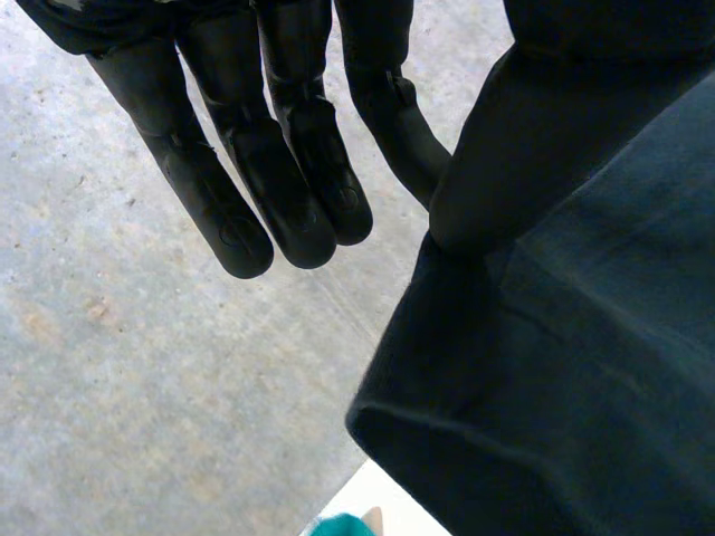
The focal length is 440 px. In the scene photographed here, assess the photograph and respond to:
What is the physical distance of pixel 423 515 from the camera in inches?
19.46

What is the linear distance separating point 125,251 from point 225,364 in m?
0.189

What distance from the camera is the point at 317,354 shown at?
2.059 feet

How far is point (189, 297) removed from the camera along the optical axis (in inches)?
22.18

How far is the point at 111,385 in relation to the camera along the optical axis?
52.7 centimetres

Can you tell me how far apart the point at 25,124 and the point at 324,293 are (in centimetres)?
41.5

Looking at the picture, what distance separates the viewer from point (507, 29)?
779 mm

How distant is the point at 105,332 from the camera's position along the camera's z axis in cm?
52.7

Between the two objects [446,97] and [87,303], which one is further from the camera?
[446,97]

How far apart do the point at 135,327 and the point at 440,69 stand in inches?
23.76

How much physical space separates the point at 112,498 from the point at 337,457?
0.290 meters

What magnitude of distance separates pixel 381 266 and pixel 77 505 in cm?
48.9

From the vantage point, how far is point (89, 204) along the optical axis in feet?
1.725

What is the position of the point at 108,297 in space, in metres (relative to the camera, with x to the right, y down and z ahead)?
(-0.303, 0.032, 0.530)

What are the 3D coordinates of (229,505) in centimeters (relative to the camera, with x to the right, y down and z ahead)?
(-17.1, 31.0, 57.6)

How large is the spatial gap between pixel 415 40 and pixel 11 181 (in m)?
0.595

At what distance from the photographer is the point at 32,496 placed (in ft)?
1.623

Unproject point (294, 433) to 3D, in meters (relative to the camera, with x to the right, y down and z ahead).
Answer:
(-0.090, 0.227, 0.612)

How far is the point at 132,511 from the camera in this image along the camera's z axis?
53.2 centimetres
